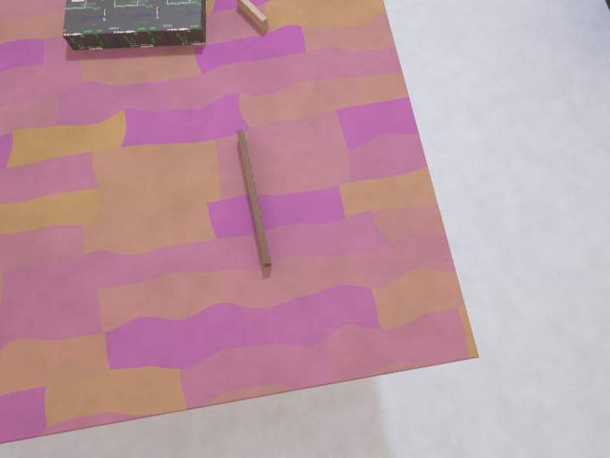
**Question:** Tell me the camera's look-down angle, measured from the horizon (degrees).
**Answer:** 73

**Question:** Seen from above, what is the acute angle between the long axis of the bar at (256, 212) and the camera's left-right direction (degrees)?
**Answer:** 77

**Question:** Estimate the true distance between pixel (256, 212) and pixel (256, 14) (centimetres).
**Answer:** 31

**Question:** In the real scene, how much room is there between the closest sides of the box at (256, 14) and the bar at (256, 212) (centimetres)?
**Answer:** 18

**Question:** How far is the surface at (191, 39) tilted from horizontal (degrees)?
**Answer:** 90

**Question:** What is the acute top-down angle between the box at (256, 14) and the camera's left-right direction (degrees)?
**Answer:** 49

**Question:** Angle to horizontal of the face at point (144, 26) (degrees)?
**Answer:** 1

